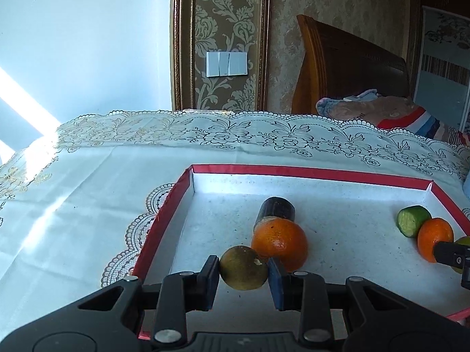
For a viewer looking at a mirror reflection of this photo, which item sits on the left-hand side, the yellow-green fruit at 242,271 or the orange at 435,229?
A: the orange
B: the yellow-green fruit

A: the orange

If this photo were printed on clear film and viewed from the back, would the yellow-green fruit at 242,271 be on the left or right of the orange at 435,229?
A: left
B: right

B: right

